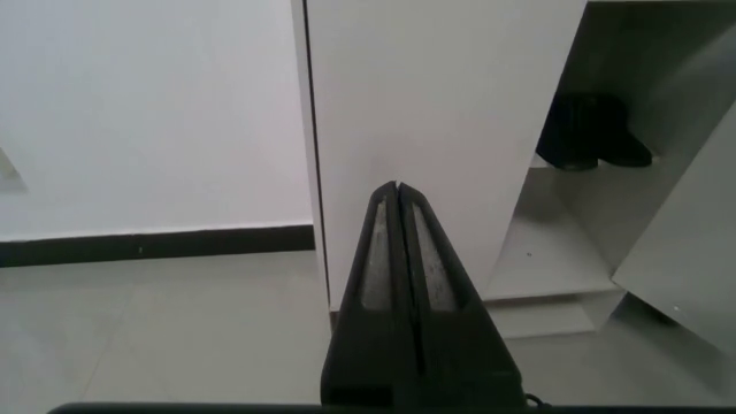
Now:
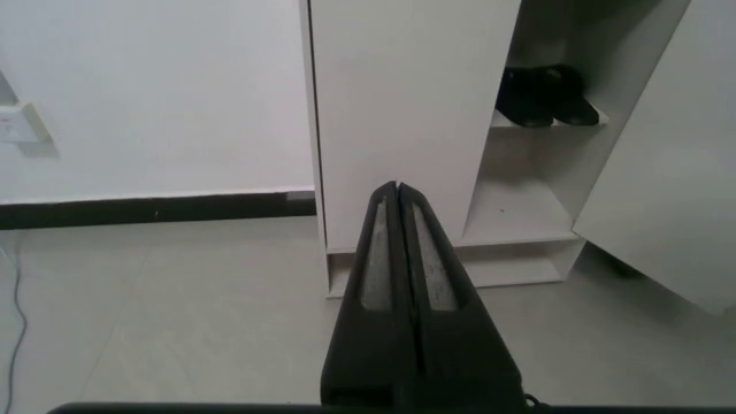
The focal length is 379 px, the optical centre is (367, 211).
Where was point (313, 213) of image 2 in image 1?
[314, 248]
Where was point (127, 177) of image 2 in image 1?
[106, 212]
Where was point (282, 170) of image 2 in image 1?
[279, 203]
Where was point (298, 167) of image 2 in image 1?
[297, 199]
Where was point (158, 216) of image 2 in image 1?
[142, 253]
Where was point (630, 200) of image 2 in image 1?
[690, 256]
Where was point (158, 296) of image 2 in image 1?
[139, 349]
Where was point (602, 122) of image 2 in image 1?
[654, 163]
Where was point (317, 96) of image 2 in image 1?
[318, 146]
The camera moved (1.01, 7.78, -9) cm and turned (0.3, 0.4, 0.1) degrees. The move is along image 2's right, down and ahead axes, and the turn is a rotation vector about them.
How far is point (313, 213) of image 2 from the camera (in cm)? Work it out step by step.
In image 1: (314, 248)
Lens distortion: small
With the camera's turn undone = (314, 248) rotated by (-0.3, -0.4, -0.1) degrees = (311, 250)
Disparity in y = 250 - 213 = 37 px
Pixels from centre = 250 - 211 = 39 px
Depth = (focal length * move down - pixels from centre * move ahead) / disparity = (379 * 7.78 - 39 * (-9)) / 37 = (2948.62 - (-351)) / 37 = 3299.62 / 37 = 89.2 cm
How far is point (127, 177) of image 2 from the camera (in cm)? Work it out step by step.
In image 1: (106, 212)
Lens distortion: small
With the camera's turn undone = (106, 212) rotated by (-0.3, -0.4, -0.1) degrees = (102, 214)
Disparity in y = 214 - 177 = 37 px
Pixels from centre = 214 - 211 = 3 px
Depth = (focal length * move down - pixels from centre * move ahead) / disparity = (379 * 7.78 - 3 * (-9)) / 37 = (2948.62 - (-27)) / 37 = 2975.62 / 37 = 80.4 cm
